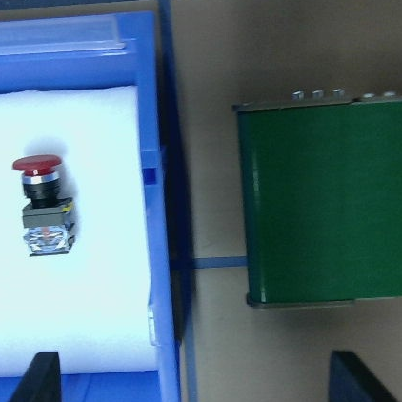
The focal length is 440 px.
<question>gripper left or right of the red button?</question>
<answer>right</answer>
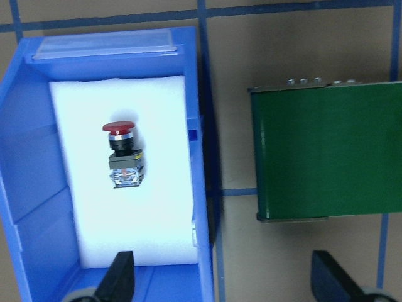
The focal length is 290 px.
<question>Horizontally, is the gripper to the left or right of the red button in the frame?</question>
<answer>right</answer>
